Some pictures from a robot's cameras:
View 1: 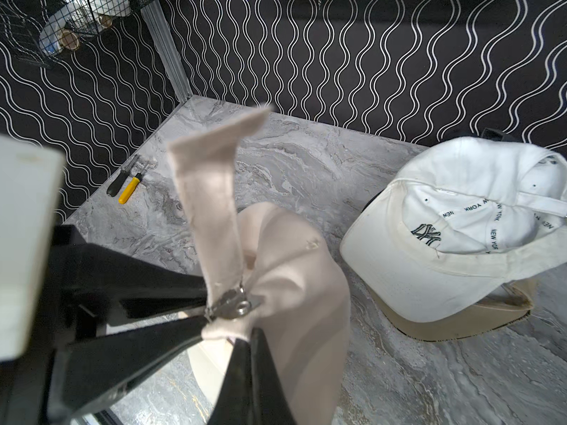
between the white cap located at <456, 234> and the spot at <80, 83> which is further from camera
the spot at <80, 83>
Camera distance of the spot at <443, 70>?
approx. 492 millimetres
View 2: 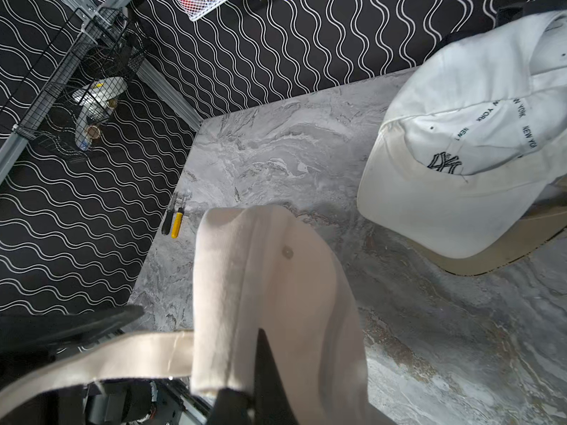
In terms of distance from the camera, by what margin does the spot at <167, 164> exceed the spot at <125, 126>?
approx. 136 millimetres
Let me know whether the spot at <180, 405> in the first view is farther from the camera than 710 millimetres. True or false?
false
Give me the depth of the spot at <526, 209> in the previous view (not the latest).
approx. 341 millimetres
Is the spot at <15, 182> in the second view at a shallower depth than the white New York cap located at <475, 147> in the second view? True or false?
false
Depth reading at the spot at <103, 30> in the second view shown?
approx. 568 millimetres
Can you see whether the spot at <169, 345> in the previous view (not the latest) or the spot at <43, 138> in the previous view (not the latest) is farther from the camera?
the spot at <43, 138> in the previous view (not the latest)
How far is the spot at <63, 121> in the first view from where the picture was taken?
approx. 508 millimetres
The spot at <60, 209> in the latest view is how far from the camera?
approx. 545 millimetres
